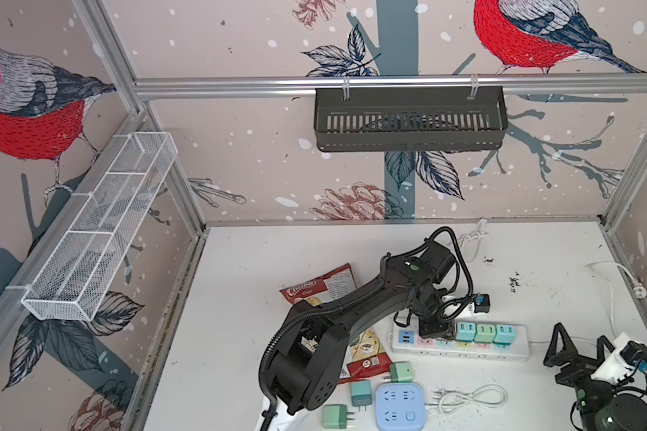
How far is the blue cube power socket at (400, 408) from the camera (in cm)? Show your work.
Edge pixels: (374, 408), (426, 408)
Real size ≈ 10.6 cm
Apparent size = 426 − 374 = 52 px
Focal length ≈ 430 px
Distance = focal length × real size ÷ apparent size = 430 × 10.6 ÷ 52 = 87.7 cm
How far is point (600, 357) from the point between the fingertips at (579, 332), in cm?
6.4
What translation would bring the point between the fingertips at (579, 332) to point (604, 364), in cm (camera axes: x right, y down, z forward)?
-0.5, 3.5, -10.1
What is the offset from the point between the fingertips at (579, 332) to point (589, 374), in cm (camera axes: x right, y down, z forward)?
-2.5, 5.3, -9.1
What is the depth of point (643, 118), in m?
1.028
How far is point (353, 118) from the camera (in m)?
0.956
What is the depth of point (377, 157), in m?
1.123
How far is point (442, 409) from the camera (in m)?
0.868
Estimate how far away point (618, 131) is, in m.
1.058
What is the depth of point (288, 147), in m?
1.091
